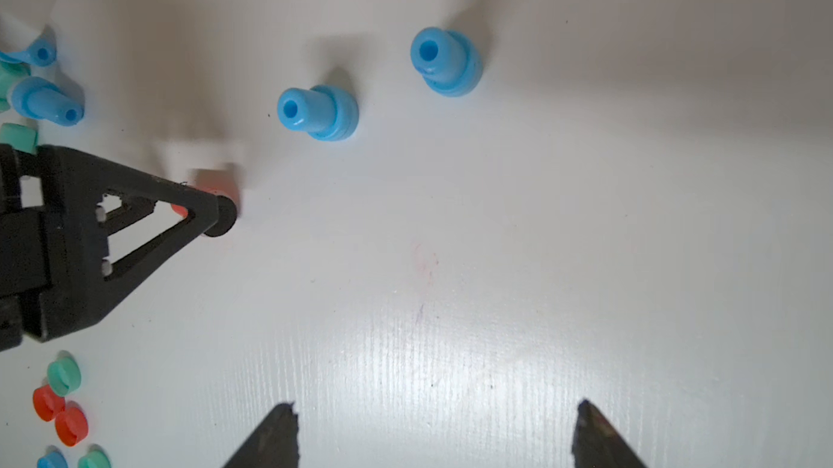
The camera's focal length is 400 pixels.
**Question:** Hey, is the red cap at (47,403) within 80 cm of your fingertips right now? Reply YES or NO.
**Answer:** YES

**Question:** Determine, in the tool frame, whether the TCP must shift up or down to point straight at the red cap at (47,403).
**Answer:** down

